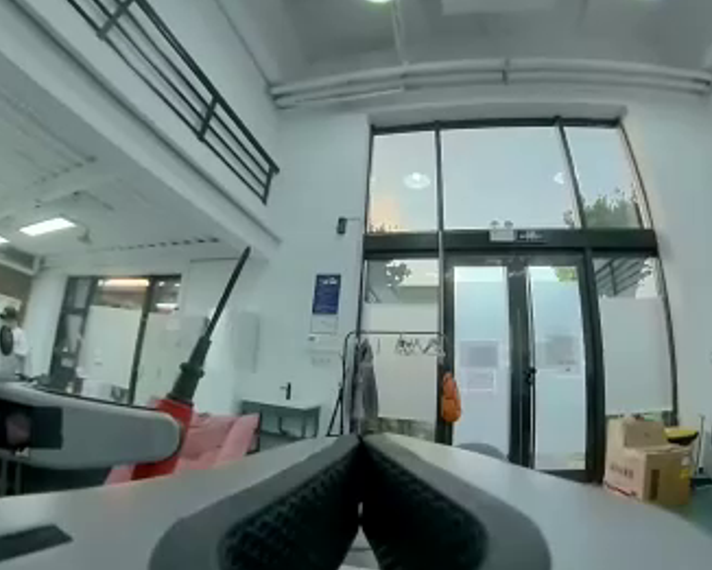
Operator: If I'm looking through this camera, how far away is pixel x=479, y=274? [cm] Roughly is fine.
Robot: It's roughly 337cm from the lens.
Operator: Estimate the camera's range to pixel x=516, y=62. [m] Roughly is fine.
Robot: Close to 3.18m.
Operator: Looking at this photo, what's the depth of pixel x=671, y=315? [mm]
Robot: Roughly 2722mm.
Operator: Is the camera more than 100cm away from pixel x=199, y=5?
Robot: yes
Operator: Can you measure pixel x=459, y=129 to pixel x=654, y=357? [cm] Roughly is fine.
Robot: Just about 352cm.
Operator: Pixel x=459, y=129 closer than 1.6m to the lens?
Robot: no
